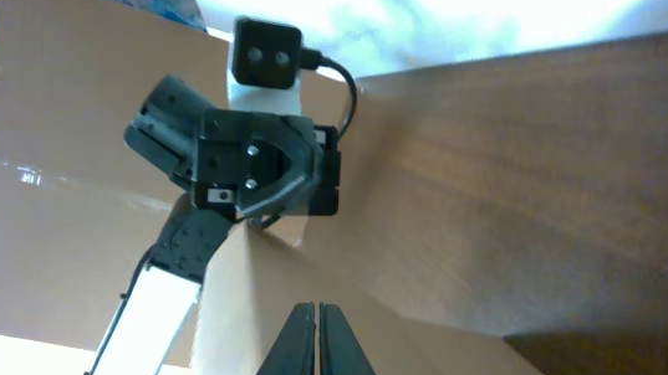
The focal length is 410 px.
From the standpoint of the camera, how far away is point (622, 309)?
252 mm

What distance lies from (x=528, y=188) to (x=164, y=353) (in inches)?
14.14

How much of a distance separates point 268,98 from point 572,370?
0.270 m

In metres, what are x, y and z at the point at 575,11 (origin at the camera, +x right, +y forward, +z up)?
(0.172, 0.288, 0.126)

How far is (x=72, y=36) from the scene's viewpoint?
807 mm

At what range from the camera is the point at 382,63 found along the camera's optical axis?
26.45 inches

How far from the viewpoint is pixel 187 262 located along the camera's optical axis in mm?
345

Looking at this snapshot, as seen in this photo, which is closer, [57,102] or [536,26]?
[536,26]

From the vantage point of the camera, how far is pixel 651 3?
24.7 cm

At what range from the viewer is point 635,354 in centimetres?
24.0

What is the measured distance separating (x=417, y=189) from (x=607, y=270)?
10.55 inches

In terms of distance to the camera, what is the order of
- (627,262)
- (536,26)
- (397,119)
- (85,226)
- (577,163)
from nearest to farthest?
1. (627,262)
2. (577,163)
3. (536,26)
4. (397,119)
5. (85,226)

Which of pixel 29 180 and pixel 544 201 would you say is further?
pixel 29 180

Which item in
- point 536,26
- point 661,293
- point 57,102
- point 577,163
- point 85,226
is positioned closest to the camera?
point 661,293

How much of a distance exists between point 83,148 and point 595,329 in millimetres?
943

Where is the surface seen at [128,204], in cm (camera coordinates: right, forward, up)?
(-46.9, 90.3, -3.8)

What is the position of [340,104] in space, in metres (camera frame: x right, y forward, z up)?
(0.014, 0.956, 0.197)

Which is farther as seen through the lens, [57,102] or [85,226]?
[85,226]

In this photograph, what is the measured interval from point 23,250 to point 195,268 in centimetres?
78.3

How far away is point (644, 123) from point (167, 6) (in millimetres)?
2320

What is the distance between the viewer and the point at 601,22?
0.294m

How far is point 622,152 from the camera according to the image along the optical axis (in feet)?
0.908

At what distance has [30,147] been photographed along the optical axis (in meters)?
0.831
